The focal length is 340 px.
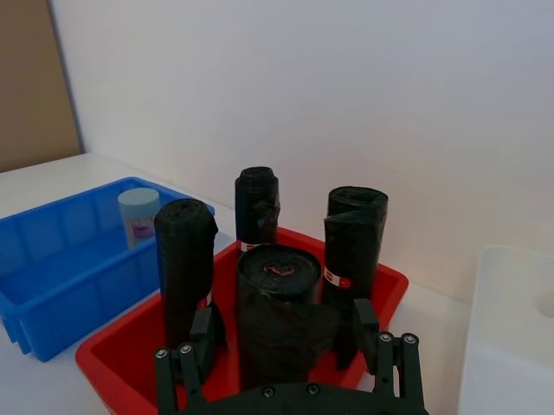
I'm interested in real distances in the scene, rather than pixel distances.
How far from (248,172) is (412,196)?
204 millimetres

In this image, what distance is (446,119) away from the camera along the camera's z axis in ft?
1.14

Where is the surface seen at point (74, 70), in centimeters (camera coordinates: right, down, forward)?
(-42.8, -29.4, 72.0)

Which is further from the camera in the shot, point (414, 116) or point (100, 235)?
point (100, 235)

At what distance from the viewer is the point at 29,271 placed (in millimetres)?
415

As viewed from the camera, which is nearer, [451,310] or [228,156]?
[451,310]

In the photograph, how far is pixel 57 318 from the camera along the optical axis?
30.3cm

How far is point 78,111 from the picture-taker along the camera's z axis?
0.77m

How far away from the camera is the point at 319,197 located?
1.560 ft

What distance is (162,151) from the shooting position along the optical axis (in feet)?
2.12

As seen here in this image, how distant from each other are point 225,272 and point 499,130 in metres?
0.30

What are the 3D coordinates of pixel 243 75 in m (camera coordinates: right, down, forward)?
(-0.045, -0.185, 0.475)

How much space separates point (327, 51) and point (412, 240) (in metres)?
0.25

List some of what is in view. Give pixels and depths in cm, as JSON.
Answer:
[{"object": "blue box", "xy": [53, 259], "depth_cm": 43.5}]

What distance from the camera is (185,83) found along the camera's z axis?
54.4 centimetres

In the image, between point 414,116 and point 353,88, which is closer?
point 414,116

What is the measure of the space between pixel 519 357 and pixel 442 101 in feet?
0.85

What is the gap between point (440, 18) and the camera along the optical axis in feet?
1.05
